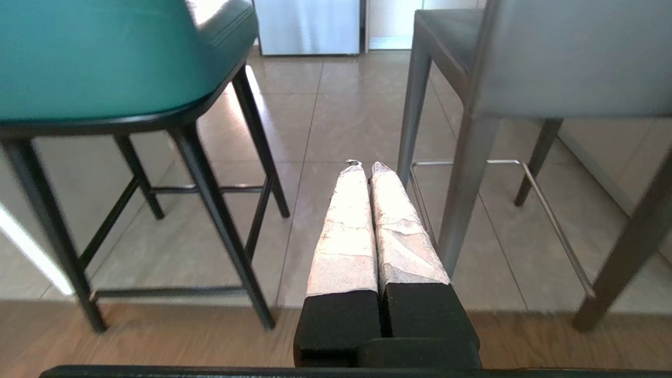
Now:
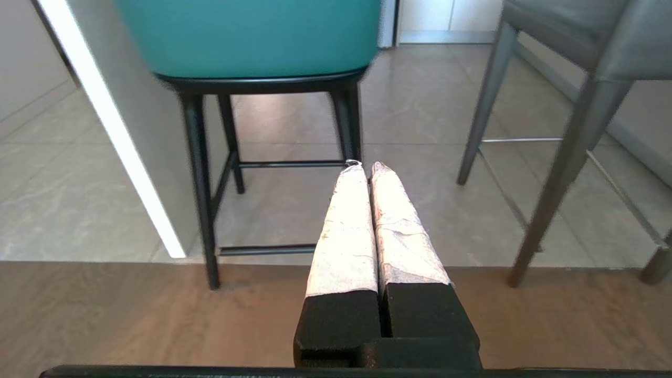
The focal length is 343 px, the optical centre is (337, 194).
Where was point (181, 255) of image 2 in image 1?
[75, 291]
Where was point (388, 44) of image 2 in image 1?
[356, 51]
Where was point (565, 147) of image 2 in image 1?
[452, 190]
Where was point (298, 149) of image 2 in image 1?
[234, 168]
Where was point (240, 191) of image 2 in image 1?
[158, 216]
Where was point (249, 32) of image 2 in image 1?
[4, 70]
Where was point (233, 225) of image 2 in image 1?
[142, 256]
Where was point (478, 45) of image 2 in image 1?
hidden
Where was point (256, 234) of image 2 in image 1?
[163, 266]
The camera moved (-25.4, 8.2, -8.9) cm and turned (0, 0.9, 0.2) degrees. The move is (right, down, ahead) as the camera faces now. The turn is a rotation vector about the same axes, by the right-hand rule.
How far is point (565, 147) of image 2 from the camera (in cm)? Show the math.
Same point in image 1: (452, 190)
Lens distortion: small
Corrected for the turn = (452, 190) rotated by (0, -0.9, -0.2) degrees = (446, 190)
Parallax in x = 446 - 565 = -119 px
Pixels from centre = 446 - 337 = 109 px
Depth = (focal length × move right - pixels from centre × move ahead) / parallax = (343 × (-25.4) - 109 × (-8.9)) / (-119) = (-8712.2 - (-970.1)) / (-119) = -7742.1 / (-119) = 65.1 cm
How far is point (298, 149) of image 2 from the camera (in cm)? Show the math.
Same point in image 1: (234, 168)
Lens distortion: small
Corrected for the turn = (234, 168) rotated by (0, -0.9, -0.2) degrees = (228, 168)
Parallax in x = 228 - 298 = -70 px
Pixels from centre = 228 - 337 = -109 px
Depth = (focal length × move right - pixels from centre × move ahead) / parallax = (343 × (-25.4) - (-109) × (-8.9)) / (-70) = (-8712.2 - 970.1) / (-70) = -9682.3 / (-70) = 138.3 cm
